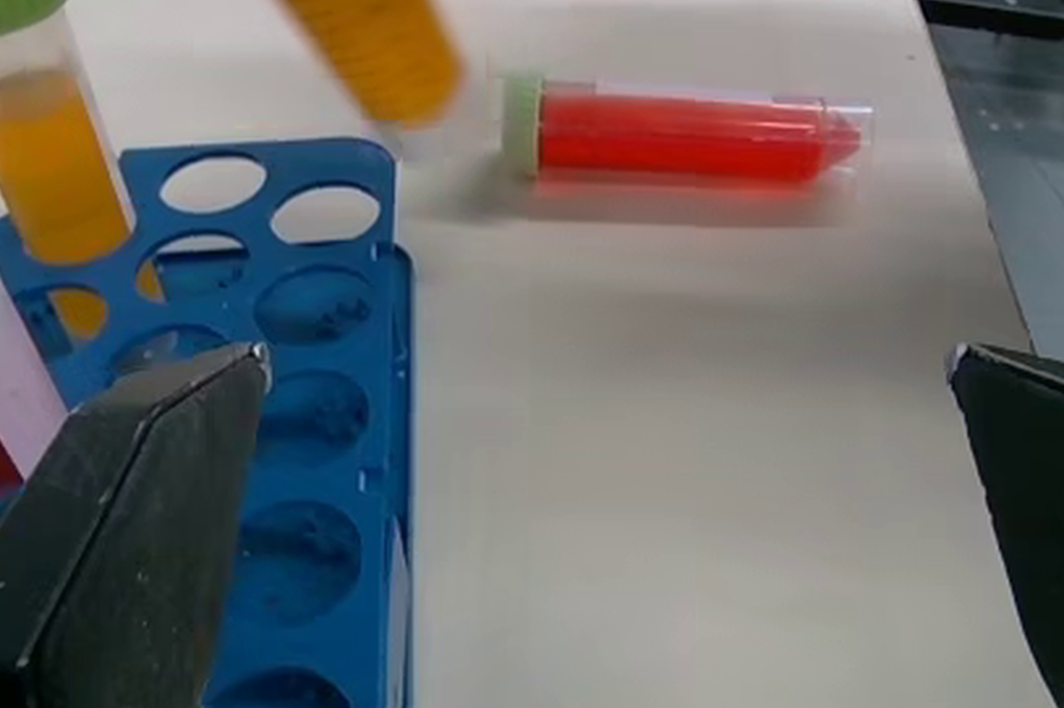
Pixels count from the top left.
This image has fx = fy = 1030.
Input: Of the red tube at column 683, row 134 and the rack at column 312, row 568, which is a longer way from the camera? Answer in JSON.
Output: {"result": "red tube"}
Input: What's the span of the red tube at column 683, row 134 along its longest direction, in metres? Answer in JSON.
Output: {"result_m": 0.113}
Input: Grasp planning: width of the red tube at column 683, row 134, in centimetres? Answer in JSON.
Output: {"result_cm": 2.8}
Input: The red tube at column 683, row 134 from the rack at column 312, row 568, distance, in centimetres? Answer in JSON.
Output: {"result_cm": 18.9}
